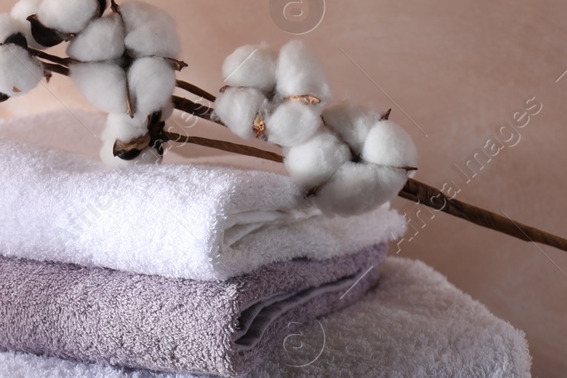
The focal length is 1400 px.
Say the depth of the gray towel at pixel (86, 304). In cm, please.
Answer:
Approx. 65.8 centimeters
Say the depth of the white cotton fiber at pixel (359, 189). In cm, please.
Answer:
Approx. 64.7 centimeters
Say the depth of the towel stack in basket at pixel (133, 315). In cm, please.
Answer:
Approx. 64.5 centimeters
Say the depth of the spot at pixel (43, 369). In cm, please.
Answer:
Approx. 66.5 centimeters
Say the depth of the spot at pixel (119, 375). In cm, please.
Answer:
Approx. 66.3 centimeters
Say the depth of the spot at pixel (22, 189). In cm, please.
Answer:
Approx. 68.6 centimeters
